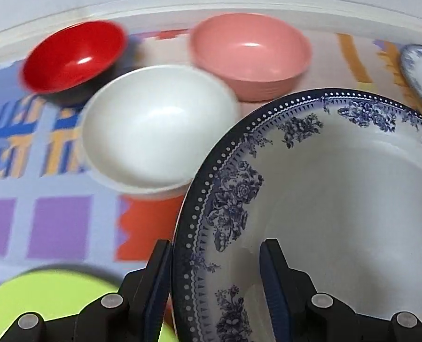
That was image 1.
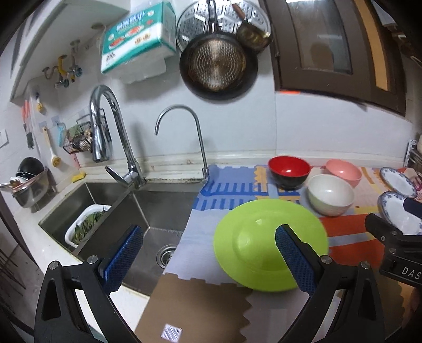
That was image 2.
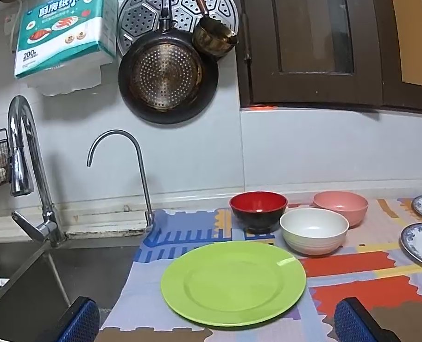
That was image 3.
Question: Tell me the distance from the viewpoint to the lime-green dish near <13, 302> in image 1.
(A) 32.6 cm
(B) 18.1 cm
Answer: B

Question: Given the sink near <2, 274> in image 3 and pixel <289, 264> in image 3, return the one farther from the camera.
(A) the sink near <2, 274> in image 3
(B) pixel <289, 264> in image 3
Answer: A

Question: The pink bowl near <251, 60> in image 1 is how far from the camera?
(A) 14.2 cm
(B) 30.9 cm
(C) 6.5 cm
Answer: B

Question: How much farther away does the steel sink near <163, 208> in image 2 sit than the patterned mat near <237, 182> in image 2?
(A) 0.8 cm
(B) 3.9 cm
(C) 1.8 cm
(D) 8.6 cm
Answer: D

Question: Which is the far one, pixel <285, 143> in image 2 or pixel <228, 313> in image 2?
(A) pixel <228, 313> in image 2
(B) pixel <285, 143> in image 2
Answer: B

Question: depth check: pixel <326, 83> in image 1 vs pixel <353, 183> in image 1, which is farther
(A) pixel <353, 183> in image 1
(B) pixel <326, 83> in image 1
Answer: B

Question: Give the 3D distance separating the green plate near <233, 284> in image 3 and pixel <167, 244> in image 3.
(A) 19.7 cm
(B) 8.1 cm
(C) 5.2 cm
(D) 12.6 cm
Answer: A

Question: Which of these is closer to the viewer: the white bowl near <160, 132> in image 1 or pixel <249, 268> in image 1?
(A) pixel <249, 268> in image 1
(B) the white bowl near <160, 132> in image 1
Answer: A

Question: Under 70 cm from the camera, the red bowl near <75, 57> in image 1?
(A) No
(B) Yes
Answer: B

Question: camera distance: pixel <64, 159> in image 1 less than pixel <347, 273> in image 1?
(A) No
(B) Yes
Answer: A

